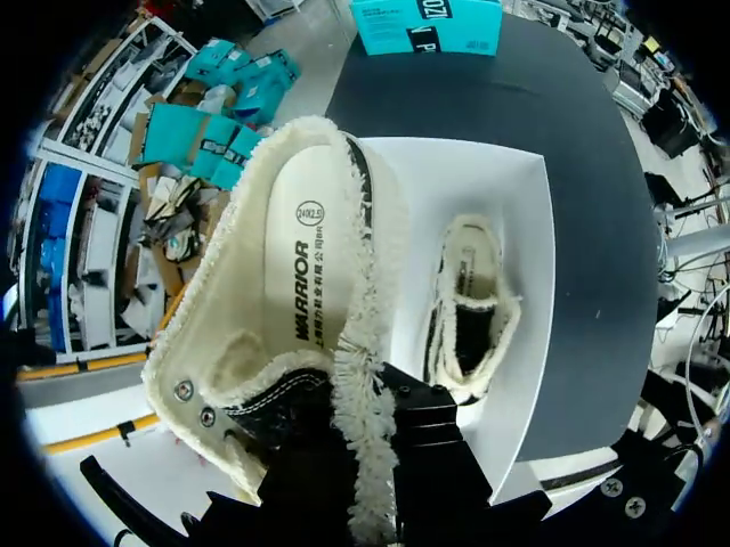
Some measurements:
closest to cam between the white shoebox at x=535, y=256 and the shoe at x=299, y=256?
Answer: the shoe
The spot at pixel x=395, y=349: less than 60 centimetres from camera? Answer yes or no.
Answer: yes
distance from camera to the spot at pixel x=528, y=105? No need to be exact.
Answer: 28 centimetres
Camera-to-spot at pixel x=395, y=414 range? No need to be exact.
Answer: 7 centimetres
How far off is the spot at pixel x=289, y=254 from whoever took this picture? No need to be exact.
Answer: 11 centimetres
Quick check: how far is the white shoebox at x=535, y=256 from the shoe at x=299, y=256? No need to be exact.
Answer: 21 centimetres
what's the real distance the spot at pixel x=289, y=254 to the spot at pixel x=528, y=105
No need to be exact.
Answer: 48 centimetres
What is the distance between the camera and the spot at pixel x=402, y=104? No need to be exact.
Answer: 33 centimetres
